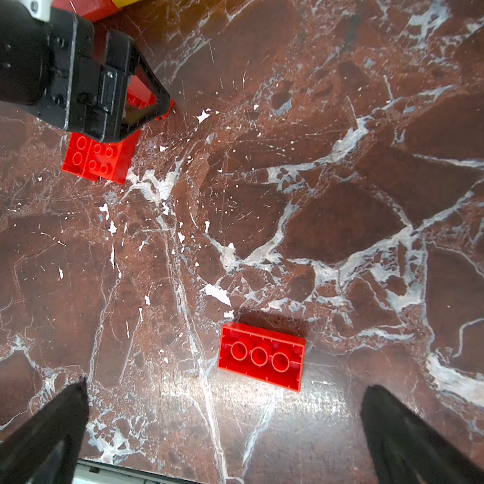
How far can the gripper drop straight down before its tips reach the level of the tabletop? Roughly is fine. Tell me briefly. I'd estimate 14 centimeters.
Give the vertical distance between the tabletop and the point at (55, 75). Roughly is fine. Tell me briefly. It's 11 centimeters up.
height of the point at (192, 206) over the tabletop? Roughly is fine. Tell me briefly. Its height is 0 centimeters.
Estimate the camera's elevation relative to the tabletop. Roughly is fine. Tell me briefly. It's 24 centimeters up.
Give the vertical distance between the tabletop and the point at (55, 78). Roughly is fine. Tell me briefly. Its height is 11 centimeters.
